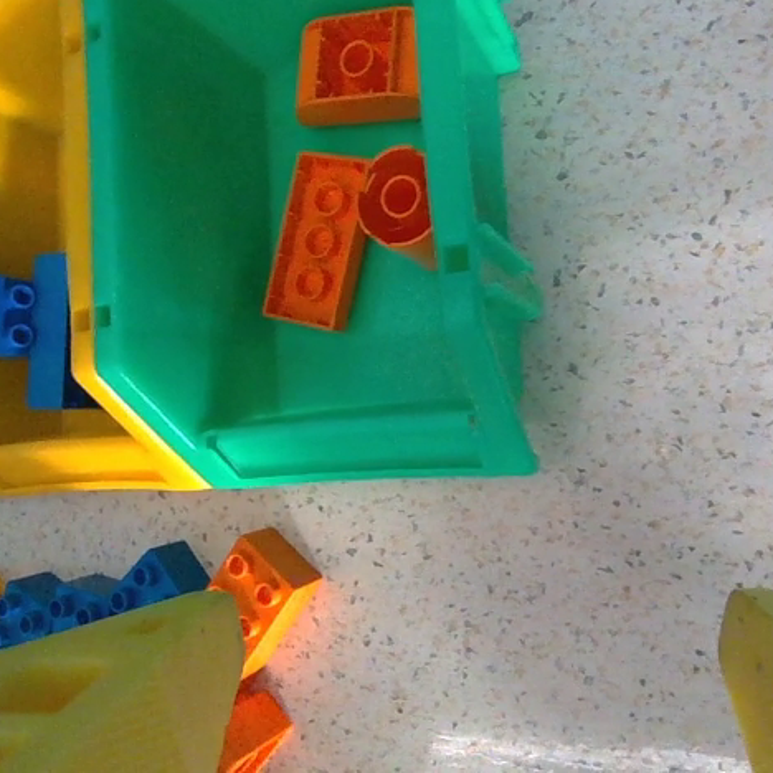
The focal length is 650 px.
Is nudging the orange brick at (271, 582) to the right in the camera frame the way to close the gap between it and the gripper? yes
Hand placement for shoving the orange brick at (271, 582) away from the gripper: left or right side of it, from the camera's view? right
